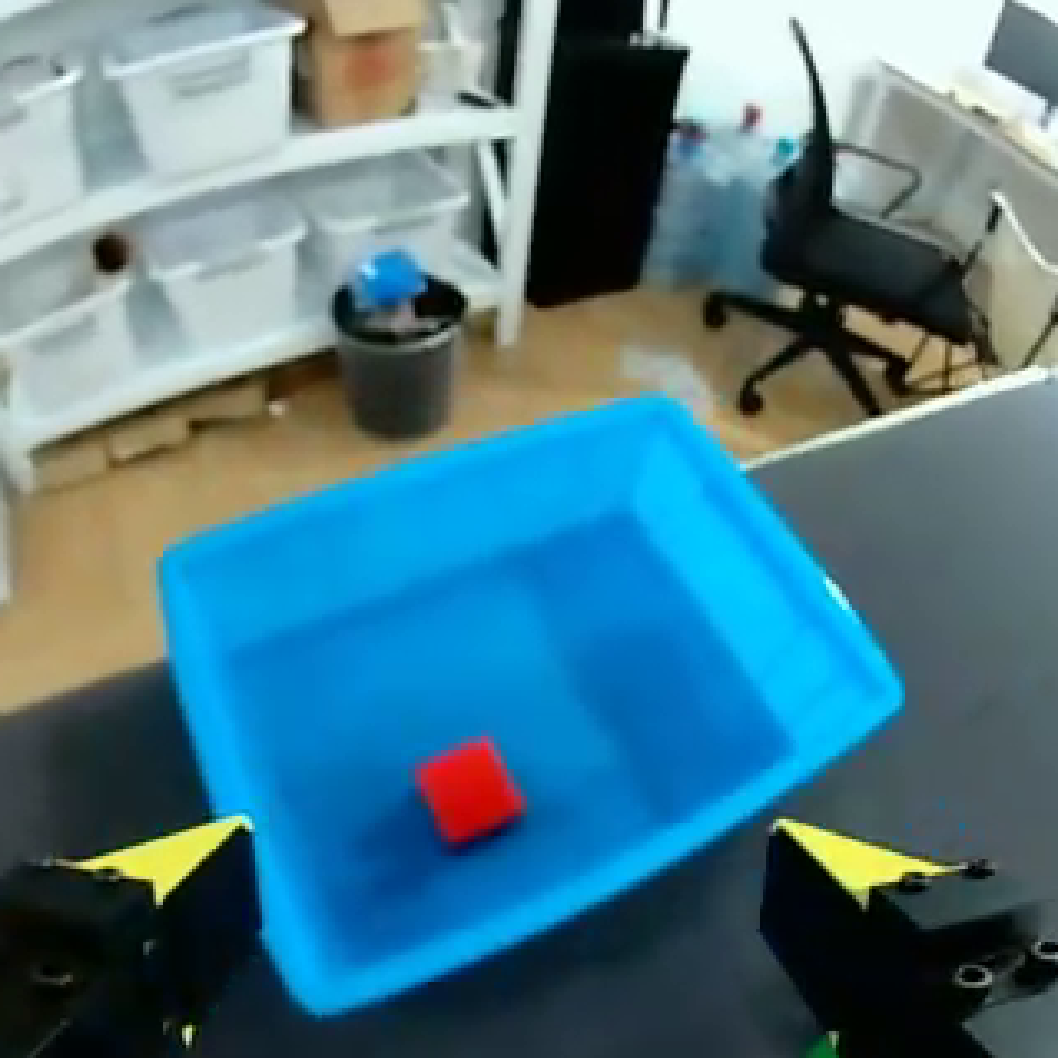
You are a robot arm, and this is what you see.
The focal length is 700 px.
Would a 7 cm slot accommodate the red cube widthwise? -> yes
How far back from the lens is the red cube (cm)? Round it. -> 24 cm, roughly.
